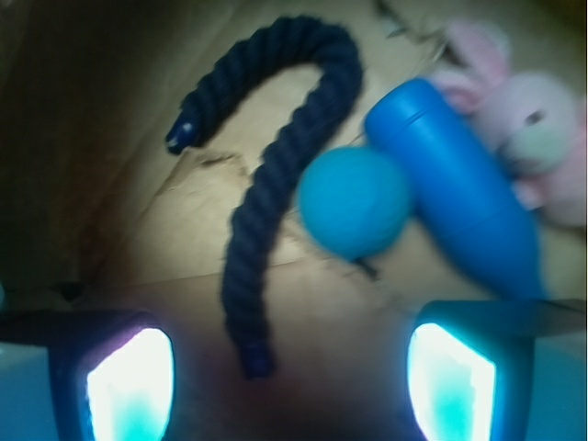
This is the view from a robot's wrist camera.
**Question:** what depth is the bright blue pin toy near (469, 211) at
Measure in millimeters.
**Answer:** 103 millimeters

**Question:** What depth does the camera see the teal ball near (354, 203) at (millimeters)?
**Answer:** 100 millimeters

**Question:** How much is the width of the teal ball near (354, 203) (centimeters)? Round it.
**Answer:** 4 centimeters

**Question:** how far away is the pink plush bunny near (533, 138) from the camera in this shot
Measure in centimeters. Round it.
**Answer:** 10 centimeters

